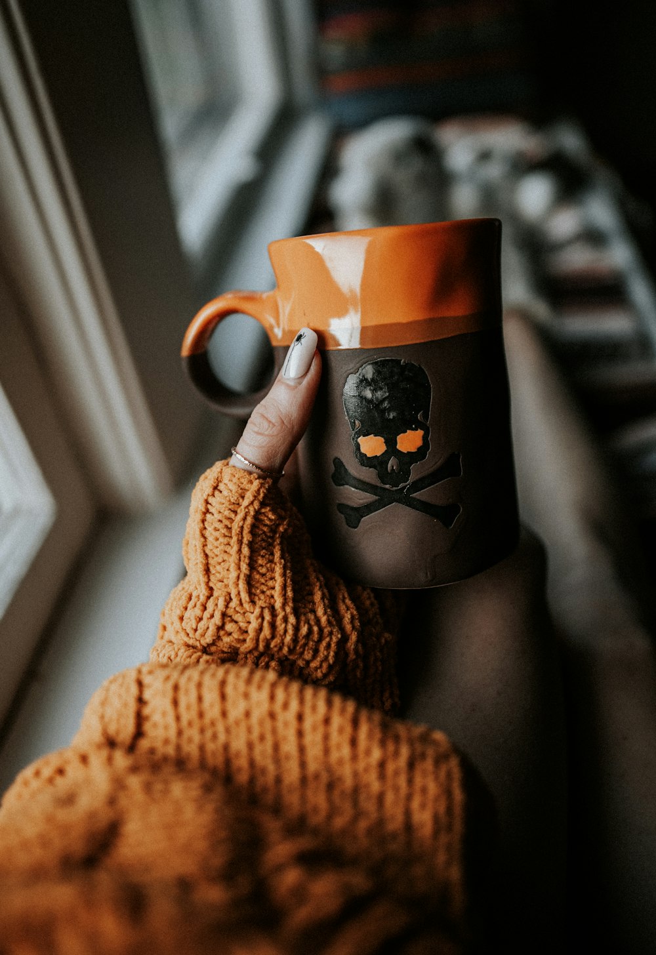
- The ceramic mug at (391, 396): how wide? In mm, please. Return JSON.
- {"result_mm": 93}
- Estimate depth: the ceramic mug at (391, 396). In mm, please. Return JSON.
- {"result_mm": 255}
